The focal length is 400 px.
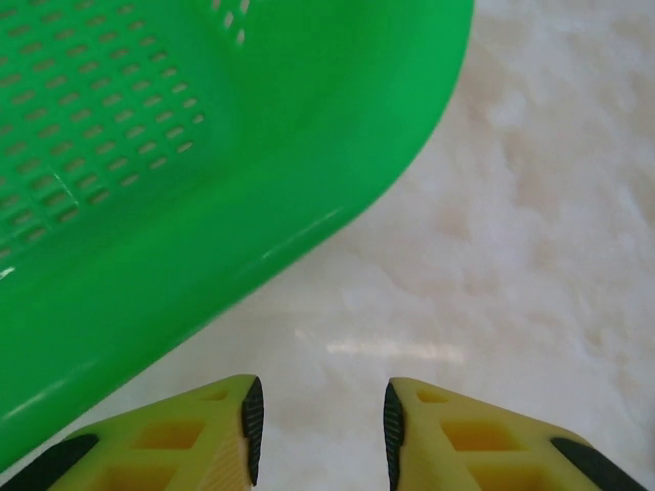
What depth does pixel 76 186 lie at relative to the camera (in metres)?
0.131

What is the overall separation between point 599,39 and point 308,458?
0.261 m

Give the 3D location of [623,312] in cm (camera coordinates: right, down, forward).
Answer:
(15.9, 3.3, 20.9)

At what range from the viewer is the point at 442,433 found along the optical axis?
0.067 meters

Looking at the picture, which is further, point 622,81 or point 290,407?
point 622,81

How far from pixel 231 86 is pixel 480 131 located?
0.119 metres

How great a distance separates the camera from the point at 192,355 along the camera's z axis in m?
0.147

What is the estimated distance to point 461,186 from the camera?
186mm

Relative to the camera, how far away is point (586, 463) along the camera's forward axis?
0.058 meters

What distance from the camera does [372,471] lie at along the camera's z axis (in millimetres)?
163

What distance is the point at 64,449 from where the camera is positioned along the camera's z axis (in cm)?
6.0

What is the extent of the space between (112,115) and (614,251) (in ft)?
0.796

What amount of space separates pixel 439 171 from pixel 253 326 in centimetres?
10.8

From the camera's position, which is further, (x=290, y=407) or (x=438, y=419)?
(x=290, y=407)

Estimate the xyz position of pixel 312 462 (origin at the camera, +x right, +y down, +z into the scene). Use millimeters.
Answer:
(-3, 84, 157)

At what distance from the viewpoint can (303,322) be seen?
160 millimetres

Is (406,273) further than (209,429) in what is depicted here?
Yes

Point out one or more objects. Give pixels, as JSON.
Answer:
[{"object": "green plastic mesh basket", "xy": [204, 153]}]
